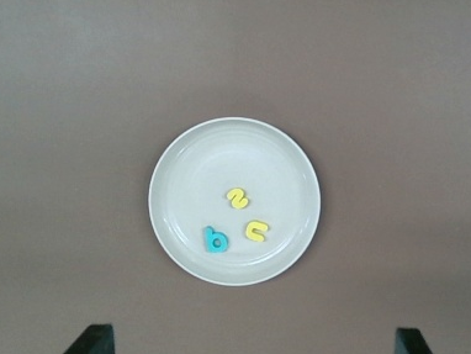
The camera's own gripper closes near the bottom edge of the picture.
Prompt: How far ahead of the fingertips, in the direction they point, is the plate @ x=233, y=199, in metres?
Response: 0.405 m

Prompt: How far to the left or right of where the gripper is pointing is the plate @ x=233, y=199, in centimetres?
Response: left: 5.3 cm

